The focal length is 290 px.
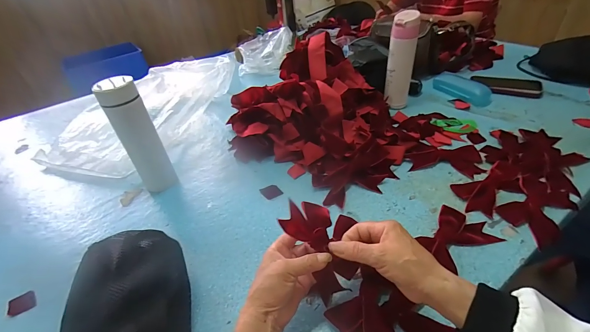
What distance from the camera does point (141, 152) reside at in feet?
1.78

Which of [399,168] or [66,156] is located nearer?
[399,168]

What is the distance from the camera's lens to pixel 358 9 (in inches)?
53.16

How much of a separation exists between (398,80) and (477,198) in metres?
0.35

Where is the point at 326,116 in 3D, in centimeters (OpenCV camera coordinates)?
(6.5, -10.1, 59.8)

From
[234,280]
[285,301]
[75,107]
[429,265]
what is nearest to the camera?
[429,265]

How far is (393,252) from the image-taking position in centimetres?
30.4

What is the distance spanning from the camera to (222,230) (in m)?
0.49

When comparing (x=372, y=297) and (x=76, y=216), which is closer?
(x=372, y=297)

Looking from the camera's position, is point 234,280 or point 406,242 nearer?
point 406,242

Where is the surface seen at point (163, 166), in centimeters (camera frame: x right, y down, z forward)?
(-26.3, 0.1, 57.9)

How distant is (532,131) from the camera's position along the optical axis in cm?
60.5

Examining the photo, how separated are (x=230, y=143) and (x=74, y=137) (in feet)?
1.19

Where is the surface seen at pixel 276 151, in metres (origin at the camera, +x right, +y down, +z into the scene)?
(-0.039, -0.031, 0.619)

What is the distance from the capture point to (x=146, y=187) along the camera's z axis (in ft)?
1.95

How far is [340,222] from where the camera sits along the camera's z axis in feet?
1.53

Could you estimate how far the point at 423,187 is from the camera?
1.726 feet

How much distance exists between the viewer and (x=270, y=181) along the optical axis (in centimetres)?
58.0

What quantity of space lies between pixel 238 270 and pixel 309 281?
119 mm

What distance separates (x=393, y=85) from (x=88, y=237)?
0.72 m

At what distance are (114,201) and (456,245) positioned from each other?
0.62 metres

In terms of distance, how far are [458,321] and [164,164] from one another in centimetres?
53.8

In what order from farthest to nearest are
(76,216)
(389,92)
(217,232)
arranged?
(389,92) > (76,216) > (217,232)
